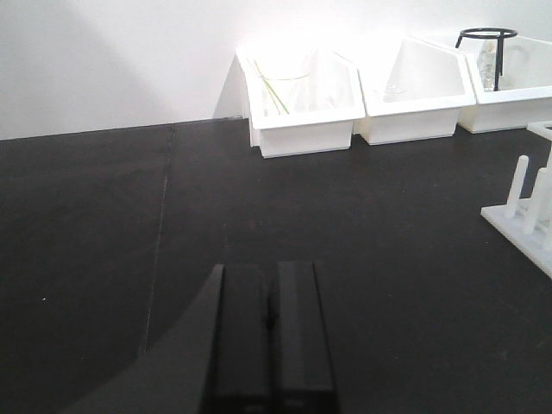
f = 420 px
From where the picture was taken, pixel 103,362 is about 31.0 cm away.
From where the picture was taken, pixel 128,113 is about 75.2 cm away.
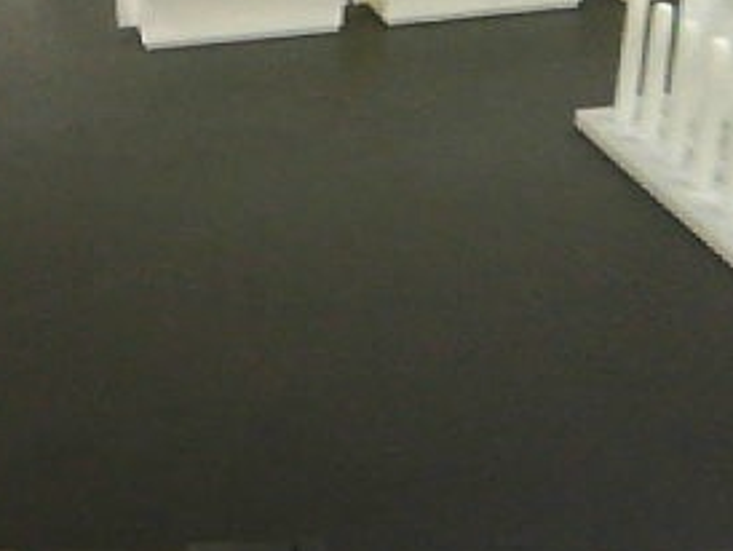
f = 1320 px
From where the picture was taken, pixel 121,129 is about 70.8 cm away.
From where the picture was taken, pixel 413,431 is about 45.0 cm away.
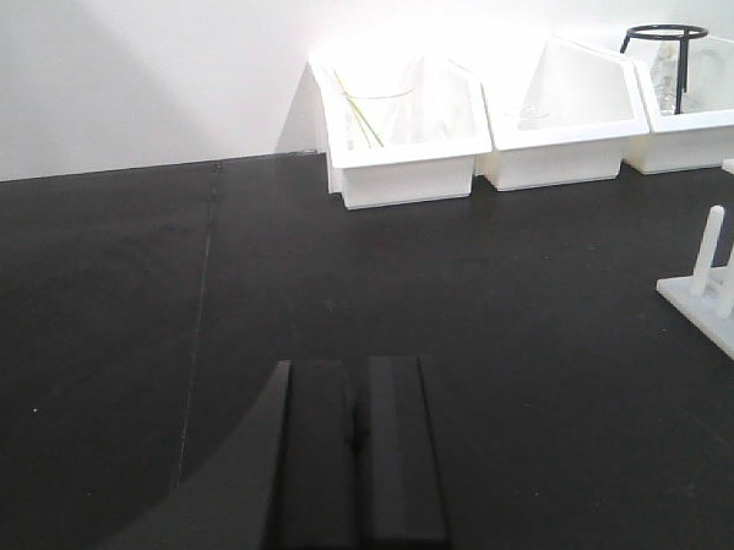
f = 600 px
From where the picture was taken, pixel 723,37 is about 79.0 cm away.
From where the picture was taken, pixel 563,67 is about 73.1 cm away.
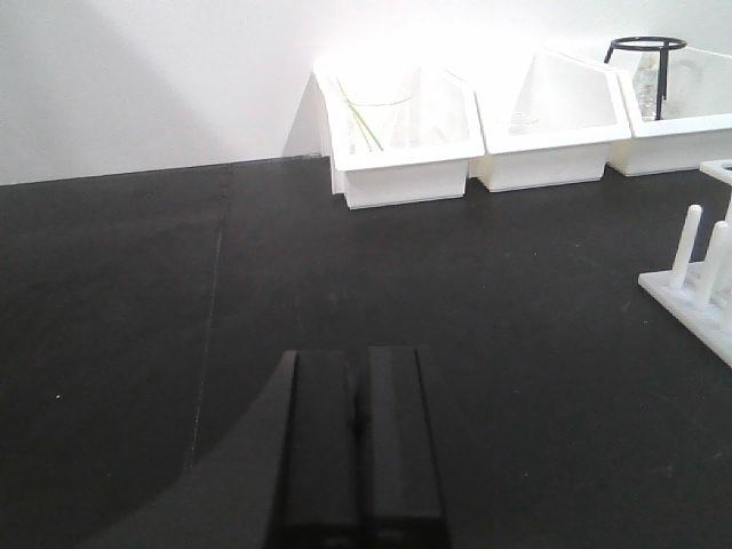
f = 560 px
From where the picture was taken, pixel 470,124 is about 58.5 cm away.
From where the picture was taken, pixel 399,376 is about 10.2 cm away.
